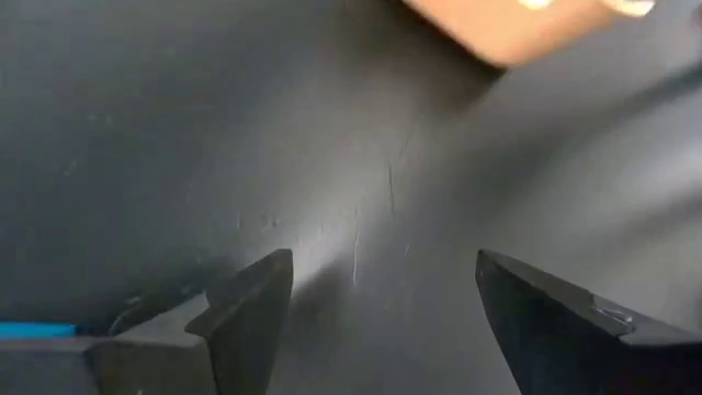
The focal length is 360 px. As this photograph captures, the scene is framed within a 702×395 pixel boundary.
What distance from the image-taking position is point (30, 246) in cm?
12.9

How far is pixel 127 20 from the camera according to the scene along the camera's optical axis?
158 mm

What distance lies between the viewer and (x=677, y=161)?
33.0cm

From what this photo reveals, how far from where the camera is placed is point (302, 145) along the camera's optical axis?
0.180m

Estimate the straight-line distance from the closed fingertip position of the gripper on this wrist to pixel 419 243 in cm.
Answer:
9.1

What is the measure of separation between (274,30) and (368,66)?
5.5cm

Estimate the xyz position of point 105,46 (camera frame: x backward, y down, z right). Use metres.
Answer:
(-0.153, -0.067, -0.108)

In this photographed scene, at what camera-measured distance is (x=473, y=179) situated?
0.728ft

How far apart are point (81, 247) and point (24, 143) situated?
0.045 meters

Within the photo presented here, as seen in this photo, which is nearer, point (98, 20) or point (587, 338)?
point (587, 338)

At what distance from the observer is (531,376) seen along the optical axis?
0.080 metres

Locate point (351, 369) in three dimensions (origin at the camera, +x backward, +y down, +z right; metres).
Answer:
(-0.167, 0.080, -0.001)

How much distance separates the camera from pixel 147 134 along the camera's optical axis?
5.98 inches

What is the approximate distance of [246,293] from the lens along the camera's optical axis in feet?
0.243

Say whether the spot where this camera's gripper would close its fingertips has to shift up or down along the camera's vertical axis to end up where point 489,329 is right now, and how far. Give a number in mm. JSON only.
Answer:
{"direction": "down", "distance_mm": 55}

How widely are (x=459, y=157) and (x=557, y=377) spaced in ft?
0.539

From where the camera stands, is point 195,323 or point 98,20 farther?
point 98,20

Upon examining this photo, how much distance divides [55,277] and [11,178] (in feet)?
0.132

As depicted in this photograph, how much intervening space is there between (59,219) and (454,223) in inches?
7.37

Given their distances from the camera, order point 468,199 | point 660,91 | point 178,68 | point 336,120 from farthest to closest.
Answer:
point 660,91 > point 468,199 > point 336,120 > point 178,68

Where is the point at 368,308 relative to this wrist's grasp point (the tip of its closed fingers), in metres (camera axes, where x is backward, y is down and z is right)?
(-0.067, 0.035, -0.003)

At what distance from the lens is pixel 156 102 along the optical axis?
15.6 centimetres

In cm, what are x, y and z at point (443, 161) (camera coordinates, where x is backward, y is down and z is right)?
(-21.5, -2.4, 5.4)

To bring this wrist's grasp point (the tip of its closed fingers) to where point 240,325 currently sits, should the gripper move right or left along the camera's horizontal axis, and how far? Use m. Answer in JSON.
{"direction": "left", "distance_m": 0.032}

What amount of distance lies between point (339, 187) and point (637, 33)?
37.2cm

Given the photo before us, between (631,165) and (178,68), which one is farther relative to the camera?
(631,165)

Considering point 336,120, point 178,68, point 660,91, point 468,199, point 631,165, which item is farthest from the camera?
point 660,91
